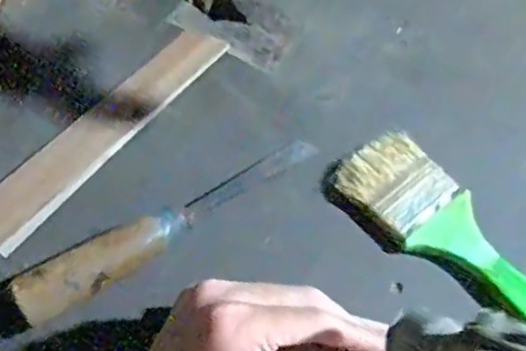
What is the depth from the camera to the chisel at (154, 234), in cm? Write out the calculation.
Edges: (18, 305), (314, 146)
True size across the view ≈ 21.6 cm
Apparent size = √((314 - 18)² + (305 - 146)²) = 336 px
Focal length ≈ 610 px
Distance from the camera = focal length · true size / apparent size = 610 · 21.6 / 336 = 39.2 cm
